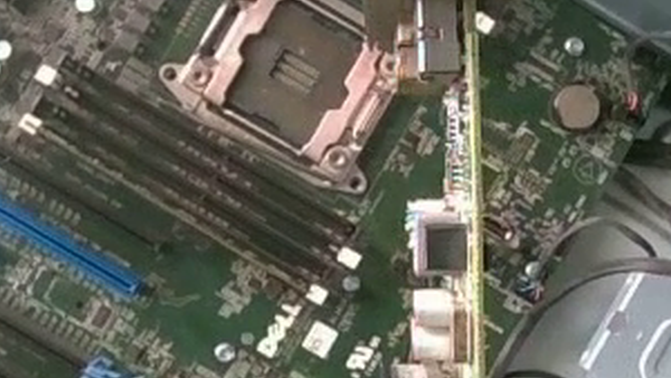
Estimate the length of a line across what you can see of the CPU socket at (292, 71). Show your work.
Real span ~ 8.3 cm
Endpoints: (210, 26), (379, 118)
Span in pixels = sqrt((379 - 210)**2 + (118 - 26)**2) = 192 px
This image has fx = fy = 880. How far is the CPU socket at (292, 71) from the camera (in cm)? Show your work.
Depth = focal length * real span / span in pixels = 880 * 8.3 / 192 = 38.0 cm
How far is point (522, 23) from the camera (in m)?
0.390
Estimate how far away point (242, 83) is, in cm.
38.3
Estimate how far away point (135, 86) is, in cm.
38.3
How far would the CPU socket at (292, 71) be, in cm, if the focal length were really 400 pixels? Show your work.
Depth = focal length * real span / span in pixels = 400 * 8.3 / 192 = 17.3 cm
